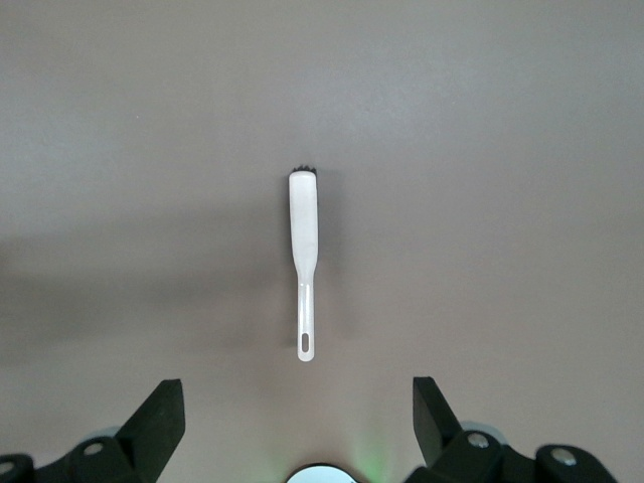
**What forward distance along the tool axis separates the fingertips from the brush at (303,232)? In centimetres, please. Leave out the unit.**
42.3

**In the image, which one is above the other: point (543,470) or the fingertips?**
the fingertips

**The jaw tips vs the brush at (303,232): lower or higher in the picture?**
lower

